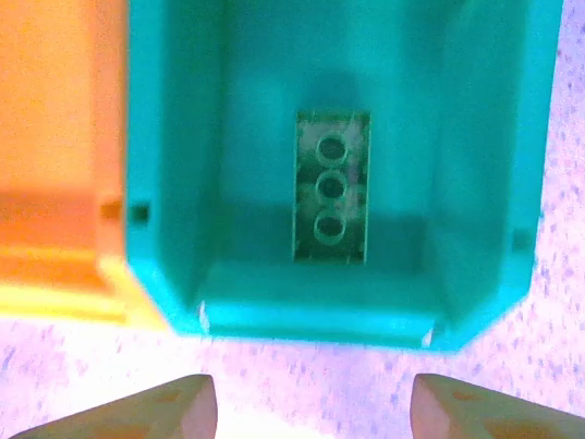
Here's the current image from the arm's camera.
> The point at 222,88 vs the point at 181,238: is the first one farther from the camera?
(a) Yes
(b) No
a
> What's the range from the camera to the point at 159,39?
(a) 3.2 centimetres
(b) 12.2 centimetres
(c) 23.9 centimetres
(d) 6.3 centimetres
b
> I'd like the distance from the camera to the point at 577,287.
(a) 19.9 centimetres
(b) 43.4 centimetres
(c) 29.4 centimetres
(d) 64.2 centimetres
a
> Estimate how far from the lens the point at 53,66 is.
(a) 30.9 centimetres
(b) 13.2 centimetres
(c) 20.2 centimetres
c
